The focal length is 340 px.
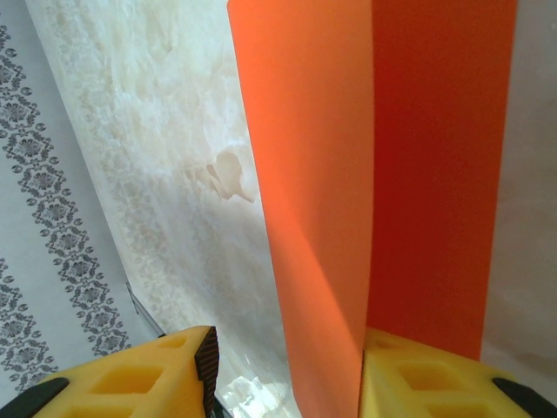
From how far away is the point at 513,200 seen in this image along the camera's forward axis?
76mm

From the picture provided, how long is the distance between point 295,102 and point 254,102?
0.03 m

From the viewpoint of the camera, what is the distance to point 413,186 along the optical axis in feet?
0.30

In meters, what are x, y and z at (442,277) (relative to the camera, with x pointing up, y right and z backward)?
(-0.018, 0.046, -0.096)

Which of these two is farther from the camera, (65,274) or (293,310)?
(65,274)

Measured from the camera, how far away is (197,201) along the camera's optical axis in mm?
228

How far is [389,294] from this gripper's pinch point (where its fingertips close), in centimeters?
4.1

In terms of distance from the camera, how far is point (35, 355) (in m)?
0.63

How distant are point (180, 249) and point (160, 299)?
7.79 inches

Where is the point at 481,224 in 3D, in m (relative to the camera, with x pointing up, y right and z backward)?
(-0.003, 0.050, -0.083)

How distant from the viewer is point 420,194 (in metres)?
0.09

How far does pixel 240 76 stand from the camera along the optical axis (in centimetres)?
14.0

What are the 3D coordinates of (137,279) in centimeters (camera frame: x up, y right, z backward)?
(-11.2, -23.9, -57.5)

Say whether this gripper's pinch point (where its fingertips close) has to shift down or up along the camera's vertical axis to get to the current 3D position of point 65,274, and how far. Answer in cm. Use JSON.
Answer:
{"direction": "down", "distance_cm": 8.1}

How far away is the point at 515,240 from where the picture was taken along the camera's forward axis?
0.257 ft

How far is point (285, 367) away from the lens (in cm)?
20.9

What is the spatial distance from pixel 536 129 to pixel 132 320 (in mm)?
800

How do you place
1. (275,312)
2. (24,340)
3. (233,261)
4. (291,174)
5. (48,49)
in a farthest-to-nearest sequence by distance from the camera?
(24,340), (48,49), (233,261), (275,312), (291,174)

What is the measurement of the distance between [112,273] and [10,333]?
0.19 m

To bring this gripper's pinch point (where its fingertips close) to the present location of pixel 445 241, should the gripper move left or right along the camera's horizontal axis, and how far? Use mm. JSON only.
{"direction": "right", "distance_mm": 44}

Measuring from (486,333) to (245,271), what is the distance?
0.448ft

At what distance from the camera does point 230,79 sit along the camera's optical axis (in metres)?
0.15

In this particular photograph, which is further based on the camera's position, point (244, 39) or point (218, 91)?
point (218, 91)

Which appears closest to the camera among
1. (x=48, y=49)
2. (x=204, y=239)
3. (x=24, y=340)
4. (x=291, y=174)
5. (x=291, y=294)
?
(x=291, y=174)

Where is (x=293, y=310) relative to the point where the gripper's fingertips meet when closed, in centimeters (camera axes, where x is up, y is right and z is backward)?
(-1.1, 0.7, -6.9)

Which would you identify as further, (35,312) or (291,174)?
(35,312)

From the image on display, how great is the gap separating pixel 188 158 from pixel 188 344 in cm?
15.5
